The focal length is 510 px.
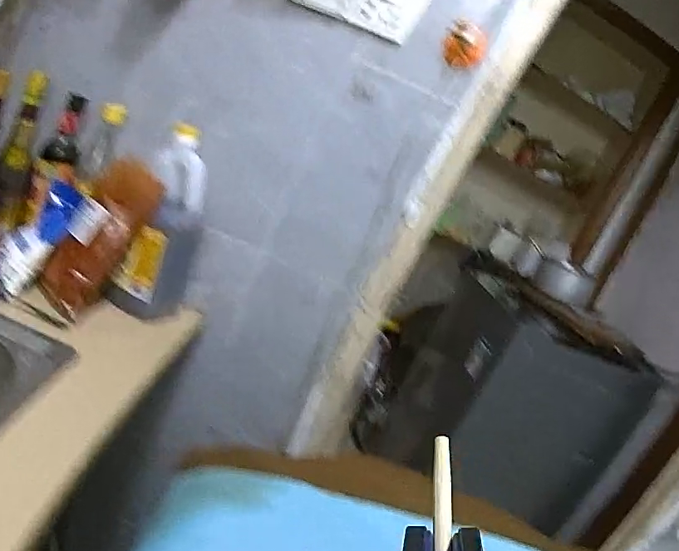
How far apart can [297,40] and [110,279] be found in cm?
39.5

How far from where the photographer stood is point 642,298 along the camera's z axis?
148.4 cm

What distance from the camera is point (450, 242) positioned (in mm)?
2020

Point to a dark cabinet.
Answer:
[531, 398]

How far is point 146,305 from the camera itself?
646 mm

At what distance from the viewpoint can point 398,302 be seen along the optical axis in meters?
2.031

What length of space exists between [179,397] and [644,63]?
6.946 feet

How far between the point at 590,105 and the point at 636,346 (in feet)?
3.485

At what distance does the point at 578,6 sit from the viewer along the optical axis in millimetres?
1704

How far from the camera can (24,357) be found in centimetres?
47.2

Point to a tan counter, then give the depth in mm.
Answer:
[58,431], 400 mm

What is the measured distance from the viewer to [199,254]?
0.732m

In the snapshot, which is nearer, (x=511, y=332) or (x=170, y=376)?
(x=170, y=376)

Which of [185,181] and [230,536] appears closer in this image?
[230,536]

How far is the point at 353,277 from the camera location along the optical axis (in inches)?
28.94

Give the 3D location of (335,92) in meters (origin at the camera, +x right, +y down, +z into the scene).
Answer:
(-0.014, -0.251, 0.671)

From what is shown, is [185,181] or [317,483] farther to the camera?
[185,181]

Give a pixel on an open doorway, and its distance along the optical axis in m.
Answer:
(614, 247), 1.791 m

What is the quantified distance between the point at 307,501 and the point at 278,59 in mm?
556

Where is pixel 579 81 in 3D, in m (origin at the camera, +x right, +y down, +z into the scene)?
(0.926, -0.870, 1.871)
